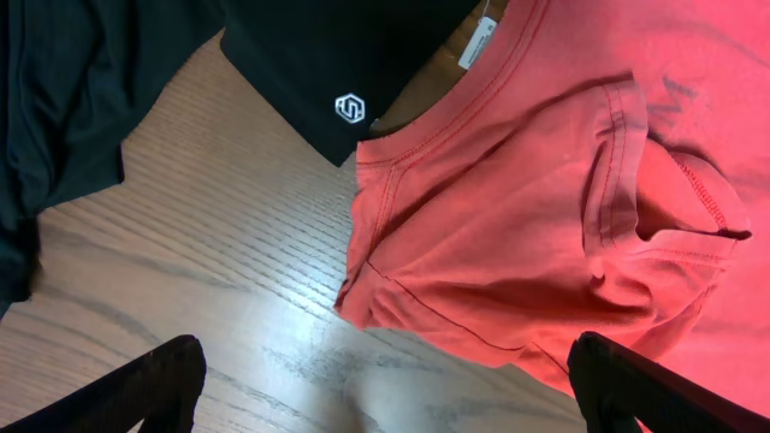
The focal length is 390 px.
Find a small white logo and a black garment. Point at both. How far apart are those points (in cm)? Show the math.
Small white logo: pixel (349, 104), depth ≈ 23.4 cm
Black garment: pixel (317, 49), depth ≈ 22.8 cm
Gap across the image ≈ 3.5 cm
Depth gap = 23.4 - 22.8 = 0.6 cm
Total distance = sqrt(gap across the image^2 + depth gap^2) = sqrt(3.5^2 + 0.6^2) = 3.6 cm
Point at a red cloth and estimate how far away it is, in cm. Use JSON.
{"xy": [560, 199], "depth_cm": 24.4}
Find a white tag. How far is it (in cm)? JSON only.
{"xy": [483, 35], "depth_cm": 23.7}
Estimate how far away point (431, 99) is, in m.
0.243
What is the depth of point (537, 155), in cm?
23.8
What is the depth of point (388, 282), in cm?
25.3
